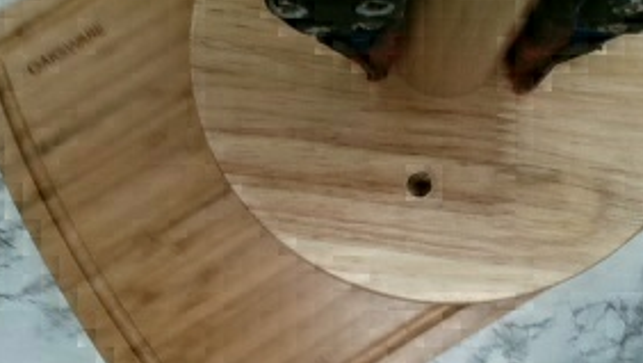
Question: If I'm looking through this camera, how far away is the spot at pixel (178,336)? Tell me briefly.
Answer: Looks like 390 millimetres.

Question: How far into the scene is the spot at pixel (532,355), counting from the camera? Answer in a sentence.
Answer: It's roughly 403 millimetres from the lens.

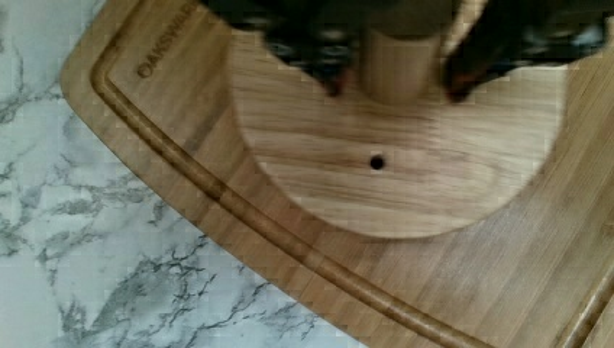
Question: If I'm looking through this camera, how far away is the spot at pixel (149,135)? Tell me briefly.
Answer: Looks like 222 millimetres.

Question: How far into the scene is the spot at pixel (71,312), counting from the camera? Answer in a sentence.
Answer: It's roughly 235 millimetres from the lens.

